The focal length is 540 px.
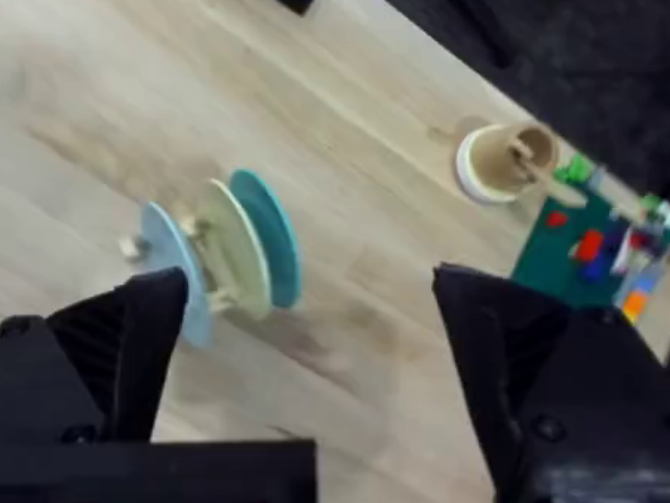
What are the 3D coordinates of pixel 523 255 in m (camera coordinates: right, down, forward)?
(0.198, 0.004, 0.582)

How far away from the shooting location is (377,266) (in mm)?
529

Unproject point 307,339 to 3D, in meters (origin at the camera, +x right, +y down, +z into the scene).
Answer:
(-0.026, 0.081, 0.500)

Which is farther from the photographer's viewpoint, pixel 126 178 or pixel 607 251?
pixel 607 251

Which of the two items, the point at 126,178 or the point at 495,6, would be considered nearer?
the point at 126,178

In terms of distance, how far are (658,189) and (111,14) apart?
185.9cm

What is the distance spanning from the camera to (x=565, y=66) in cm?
175.7

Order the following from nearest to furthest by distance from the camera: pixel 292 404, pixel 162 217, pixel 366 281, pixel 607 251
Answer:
pixel 162 217 → pixel 292 404 → pixel 366 281 → pixel 607 251

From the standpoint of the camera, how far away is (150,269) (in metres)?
0.447

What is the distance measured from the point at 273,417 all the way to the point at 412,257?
0.203 metres

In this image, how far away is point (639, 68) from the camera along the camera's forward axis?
185.3cm

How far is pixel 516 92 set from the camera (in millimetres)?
1686

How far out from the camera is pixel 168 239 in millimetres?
377

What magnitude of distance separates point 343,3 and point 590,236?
353 mm

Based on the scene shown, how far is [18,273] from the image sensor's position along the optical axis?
1.396 ft

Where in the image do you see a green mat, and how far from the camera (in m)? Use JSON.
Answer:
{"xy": [544, 255], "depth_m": 0.589}

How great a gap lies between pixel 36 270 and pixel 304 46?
0.317 meters

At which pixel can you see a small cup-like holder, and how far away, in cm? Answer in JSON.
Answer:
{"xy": [497, 159], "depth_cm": 51.6}

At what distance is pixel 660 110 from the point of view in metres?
1.866
